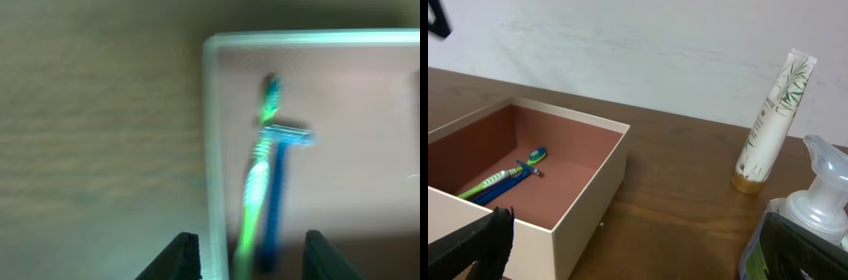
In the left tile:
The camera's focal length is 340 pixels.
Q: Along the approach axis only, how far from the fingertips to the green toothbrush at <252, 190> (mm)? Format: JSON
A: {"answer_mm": 154}
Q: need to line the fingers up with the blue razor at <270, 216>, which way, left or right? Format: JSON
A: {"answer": "right"}
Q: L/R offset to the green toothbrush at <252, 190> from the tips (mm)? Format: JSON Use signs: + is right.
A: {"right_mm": 9}
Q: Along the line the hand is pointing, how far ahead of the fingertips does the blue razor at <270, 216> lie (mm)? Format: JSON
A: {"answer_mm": 148}
